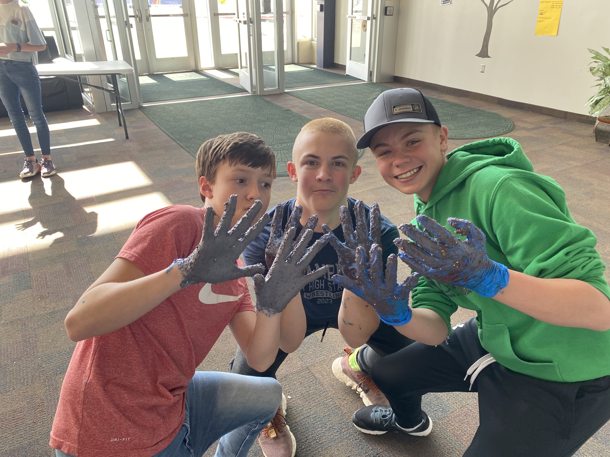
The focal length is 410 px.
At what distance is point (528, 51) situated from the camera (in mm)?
5371

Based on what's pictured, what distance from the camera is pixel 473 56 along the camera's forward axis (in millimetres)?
6102

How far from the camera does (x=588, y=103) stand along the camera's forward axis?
435 cm

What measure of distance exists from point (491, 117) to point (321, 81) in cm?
341

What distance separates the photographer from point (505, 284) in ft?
2.83

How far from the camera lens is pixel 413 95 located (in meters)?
1.13

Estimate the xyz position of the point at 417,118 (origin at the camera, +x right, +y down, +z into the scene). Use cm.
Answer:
(30, -30, 111)

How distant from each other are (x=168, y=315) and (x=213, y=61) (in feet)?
29.1

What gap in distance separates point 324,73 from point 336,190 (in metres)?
7.70

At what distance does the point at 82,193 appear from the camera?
3.34 metres

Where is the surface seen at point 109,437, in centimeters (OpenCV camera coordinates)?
(-41, 44, 87)

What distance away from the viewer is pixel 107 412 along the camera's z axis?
871 mm

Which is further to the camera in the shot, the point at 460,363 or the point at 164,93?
the point at 164,93

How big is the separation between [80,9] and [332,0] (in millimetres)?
5061

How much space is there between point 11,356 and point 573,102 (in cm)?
600

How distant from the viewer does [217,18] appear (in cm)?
843

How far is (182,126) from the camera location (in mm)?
5090

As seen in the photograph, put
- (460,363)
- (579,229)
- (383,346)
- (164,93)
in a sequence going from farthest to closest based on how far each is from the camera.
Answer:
1. (164,93)
2. (383,346)
3. (460,363)
4. (579,229)

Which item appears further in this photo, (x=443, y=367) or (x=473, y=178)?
(x=443, y=367)

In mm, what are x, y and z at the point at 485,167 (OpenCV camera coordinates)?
(446, -151, 1022)

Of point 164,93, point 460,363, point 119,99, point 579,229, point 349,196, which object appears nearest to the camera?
point 579,229

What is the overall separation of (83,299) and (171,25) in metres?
8.84

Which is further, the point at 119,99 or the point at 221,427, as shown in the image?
the point at 119,99
